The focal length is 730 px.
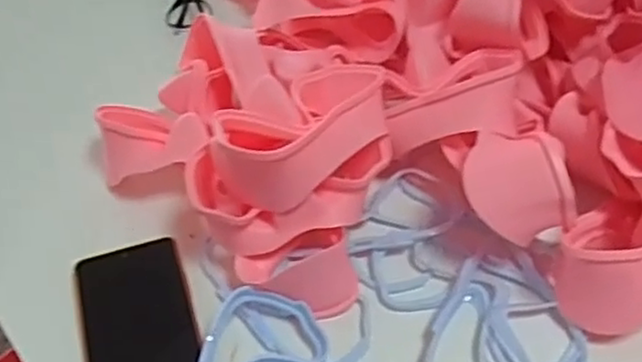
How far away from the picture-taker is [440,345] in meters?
0.478

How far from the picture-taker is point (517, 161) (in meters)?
0.475

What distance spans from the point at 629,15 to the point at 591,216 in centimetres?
18.3

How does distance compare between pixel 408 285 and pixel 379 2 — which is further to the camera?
pixel 379 2

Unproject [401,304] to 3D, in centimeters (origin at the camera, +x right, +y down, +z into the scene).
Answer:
(5.6, 8.6, 51.1)

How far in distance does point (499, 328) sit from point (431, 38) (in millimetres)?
237

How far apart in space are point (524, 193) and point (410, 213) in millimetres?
120

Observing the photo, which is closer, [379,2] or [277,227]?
[277,227]

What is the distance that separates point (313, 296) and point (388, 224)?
9.3 cm

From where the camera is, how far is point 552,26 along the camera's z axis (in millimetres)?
623

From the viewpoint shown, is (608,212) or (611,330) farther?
(608,212)

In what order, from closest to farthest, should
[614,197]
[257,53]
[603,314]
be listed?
[603,314] → [614,197] → [257,53]

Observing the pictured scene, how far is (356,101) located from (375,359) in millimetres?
173

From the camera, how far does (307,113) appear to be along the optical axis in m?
0.507

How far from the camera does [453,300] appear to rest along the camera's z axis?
0.498m

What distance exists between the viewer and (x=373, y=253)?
53.5 cm

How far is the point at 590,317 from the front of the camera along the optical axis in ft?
1.596

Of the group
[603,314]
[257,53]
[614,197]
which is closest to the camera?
[603,314]

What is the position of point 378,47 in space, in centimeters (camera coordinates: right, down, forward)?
(4.9, -11.5, 62.5)

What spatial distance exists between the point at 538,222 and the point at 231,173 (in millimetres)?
201

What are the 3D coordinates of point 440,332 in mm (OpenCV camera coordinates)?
(78, 99, 483)

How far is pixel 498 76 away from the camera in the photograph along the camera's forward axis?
0.537 meters

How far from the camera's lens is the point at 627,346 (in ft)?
1.580
